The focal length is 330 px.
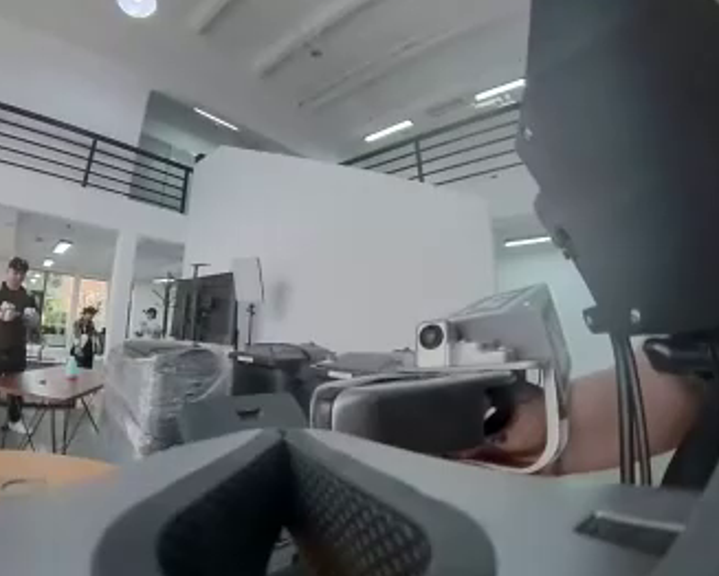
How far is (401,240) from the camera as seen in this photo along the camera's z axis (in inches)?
128.89

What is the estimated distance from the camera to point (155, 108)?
20.797ft

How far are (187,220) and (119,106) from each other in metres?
2.704

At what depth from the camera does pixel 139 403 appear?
64.03 inches

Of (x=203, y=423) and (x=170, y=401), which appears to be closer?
(x=203, y=423)

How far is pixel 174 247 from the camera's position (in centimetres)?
582.1

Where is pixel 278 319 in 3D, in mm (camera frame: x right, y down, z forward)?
(-1008, 413, 4078)

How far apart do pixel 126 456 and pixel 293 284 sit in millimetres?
2705

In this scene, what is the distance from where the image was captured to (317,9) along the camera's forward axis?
5372 millimetres

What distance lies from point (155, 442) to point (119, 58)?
23.221 ft

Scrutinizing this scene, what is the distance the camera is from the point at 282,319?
13.256ft

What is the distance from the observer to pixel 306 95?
7.932 m

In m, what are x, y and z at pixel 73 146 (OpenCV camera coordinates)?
(-4.797, -2.415, 3.993)

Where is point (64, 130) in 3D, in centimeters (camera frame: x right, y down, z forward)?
(-489.6, -266.4, 381.3)

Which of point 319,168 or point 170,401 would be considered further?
point 319,168

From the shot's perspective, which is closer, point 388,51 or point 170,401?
point 170,401

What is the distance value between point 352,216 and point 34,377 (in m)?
3.453

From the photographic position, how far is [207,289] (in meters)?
4.079

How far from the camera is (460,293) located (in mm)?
2935

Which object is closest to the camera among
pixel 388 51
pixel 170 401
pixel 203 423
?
pixel 203 423

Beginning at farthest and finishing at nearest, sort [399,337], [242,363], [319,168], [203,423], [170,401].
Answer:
[319,168], [399,337], [242,363], [170,401], [203,423]

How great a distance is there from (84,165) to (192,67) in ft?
11.277

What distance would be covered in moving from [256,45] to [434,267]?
6.707m
